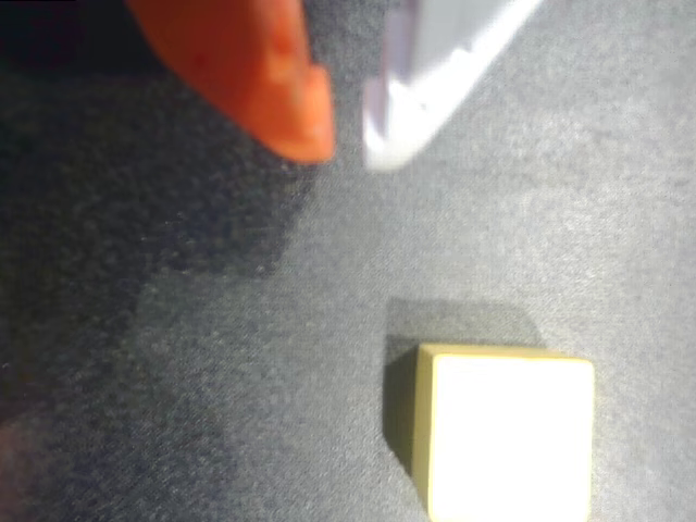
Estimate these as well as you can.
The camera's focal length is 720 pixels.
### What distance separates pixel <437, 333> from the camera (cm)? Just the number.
12.7

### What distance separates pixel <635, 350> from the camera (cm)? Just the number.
13.1

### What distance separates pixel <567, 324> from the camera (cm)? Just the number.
13.0

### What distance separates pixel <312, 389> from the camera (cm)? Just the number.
12.4

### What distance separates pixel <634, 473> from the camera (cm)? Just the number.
13.2

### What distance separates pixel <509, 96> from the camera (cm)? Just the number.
12.7

